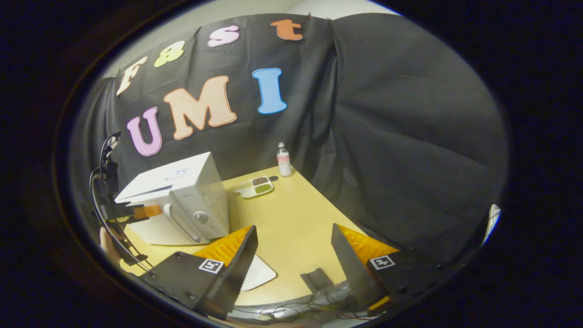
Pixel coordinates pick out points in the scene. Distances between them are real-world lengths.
How much distance lies between the spot at pixel x=241, y=143 and the spot at pixel x=263, y=268, point to point?
Answer: 684 millimetres
How much distance lies between the spot at pixel x=253, y=202 and the spot at pixel x=354, y=76, point to point?
Answer: 937 millimetres
How much distance lies between the spot at pixel x=353, y=83 and the spot at pixel x=280, y=231, point to point?
Answer: 917 millimetres
Does the camera see the spot at pixel x=280, y=231 from a shorter distance than the spot at pixel x=241, y=143? True or false?
Answer: True
